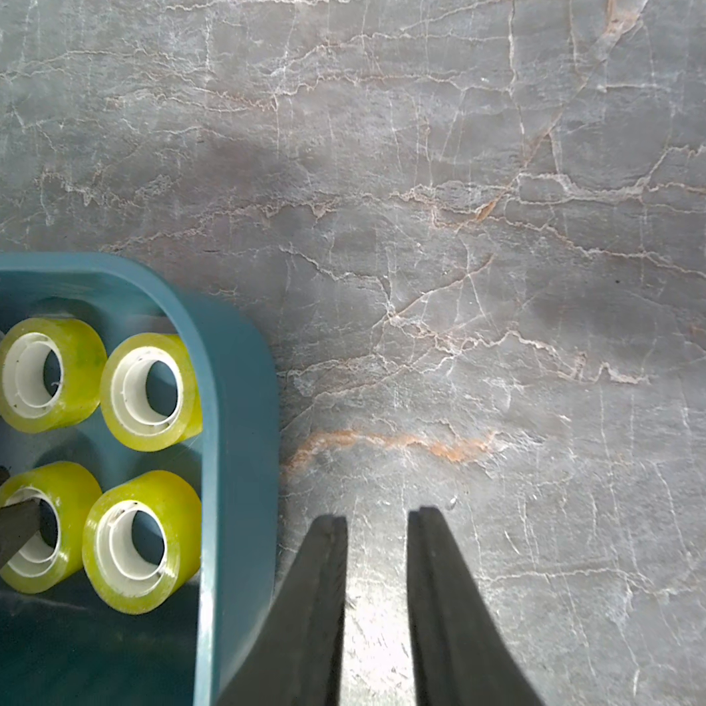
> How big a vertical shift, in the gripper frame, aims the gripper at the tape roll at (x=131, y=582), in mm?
To bring the jaws onto the tape roll at (x=131, y=582) vertically in the wrist view, the gripper should travel 96 mm down.
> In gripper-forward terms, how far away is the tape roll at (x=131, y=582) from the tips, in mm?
Measured along the approach axis, the fingertips are short of the tape roll at (x=131, y=582) by 54 mm.
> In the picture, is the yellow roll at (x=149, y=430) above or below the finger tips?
The yellow roll at (x=149, y=430) appears above the finger tips in the picture.
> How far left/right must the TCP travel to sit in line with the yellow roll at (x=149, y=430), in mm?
The lateral move that lines the hand up with the yellow roll at (x=149, y=430) is 97 mm left.
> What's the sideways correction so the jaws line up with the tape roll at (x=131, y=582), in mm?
I need to move sideways to line up with the tape roll at (x=131, y=582), and the move is 104 mm left.
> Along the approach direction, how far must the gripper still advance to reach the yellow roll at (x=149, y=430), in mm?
Looking down the gripper's axis, the fingertips are behind the yellow roll at (x=149, y=430) by 82 mm.
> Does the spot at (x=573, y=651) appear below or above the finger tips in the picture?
The spot at (x=573, y=651) appears below the finger tips in the picture.
